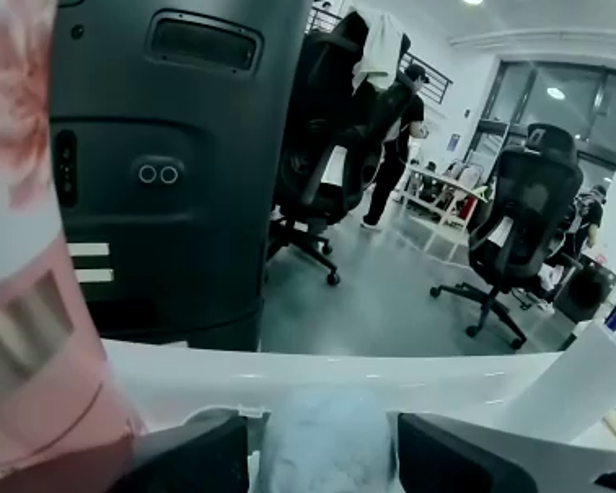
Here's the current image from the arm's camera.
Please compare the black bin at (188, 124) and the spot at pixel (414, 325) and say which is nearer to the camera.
black bin at (188, 124)
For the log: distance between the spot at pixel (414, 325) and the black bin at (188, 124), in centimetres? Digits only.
121.5
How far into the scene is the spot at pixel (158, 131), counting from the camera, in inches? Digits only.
10.2
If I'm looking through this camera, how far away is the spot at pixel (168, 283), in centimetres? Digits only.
33.5
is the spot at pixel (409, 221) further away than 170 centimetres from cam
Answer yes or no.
yes
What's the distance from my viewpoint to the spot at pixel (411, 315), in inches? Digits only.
47.1
